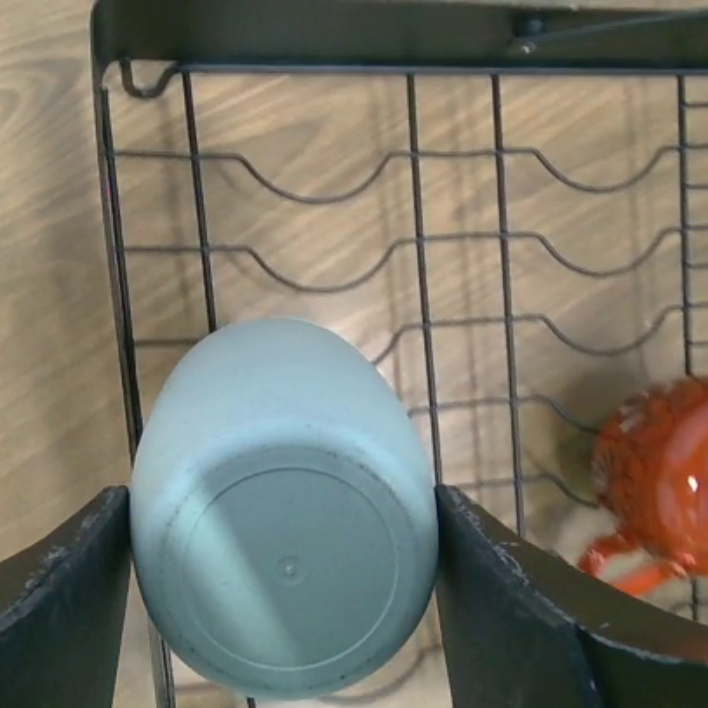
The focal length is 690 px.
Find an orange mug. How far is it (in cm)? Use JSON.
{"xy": [707, 479], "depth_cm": 24.9}
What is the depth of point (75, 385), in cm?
28.3
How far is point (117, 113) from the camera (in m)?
0.27
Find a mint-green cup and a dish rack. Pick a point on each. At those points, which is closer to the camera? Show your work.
Mint-green cup: pixel (286, 505), depth ≈ 11.4 cm
Dish rack: pixel (428, 32), depth ≈ 25.1 cm
Compare the depths: 11.4 < 25.1
Closer: mint-green cup
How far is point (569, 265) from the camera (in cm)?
30.0
